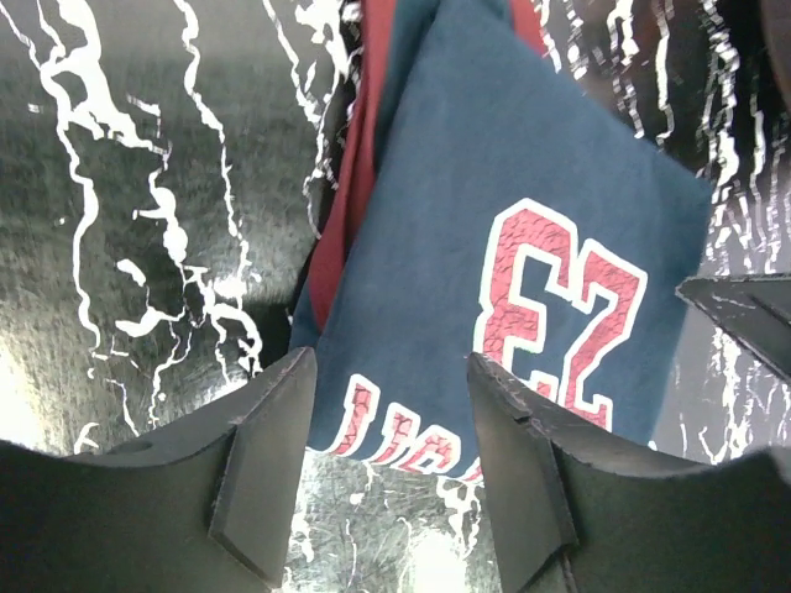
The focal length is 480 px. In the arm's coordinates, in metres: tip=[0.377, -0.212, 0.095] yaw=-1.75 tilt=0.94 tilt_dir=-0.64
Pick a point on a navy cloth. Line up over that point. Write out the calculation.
Navy cloth: at (532, 235)
Going straight down, the gripper lands at: (330, 343)
Offset right in the picture ≈ 0.108 m
Offset up in the picture ≈ 0.047 m
Picture right, in the arm's axes = (cos(yaw), sin(yaw)) = (cos(-1.75), sin(-1.75)) = (-0.178, -0.984)
Picture up, in the arm's axes = (-sin(yaw), cos(yaw)) = (0.984, -0.178)
Move = offset right × picture right + offset up × picture up = 0.108 × (-0.178, -0.984) + 0.047 × (0.984, -0.178) = (0.027, -0.115) m
Target = tip + move = (0.377, -0.212) + (0.027, -0.115) = (0.404, -0.327) m
Length of the move = √(0.027² + (-0.115)²) = 0.118 m
Already lined up (within 0.02 m)? 0.118 ≥ 0.02, so no
